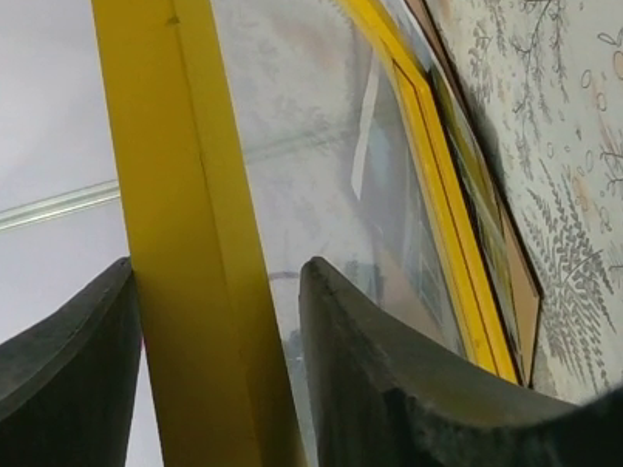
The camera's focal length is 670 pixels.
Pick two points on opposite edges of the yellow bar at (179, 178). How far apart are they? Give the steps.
Physical size ≈ 2.5 cm
Opposite edges: (122, 190), (243, 166)
Size in pixels = sqrt((243 - 122)^2 + (190 - 166)^2) = 123 px
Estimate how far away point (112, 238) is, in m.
1.153
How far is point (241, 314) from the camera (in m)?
0.122
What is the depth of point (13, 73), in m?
0.765
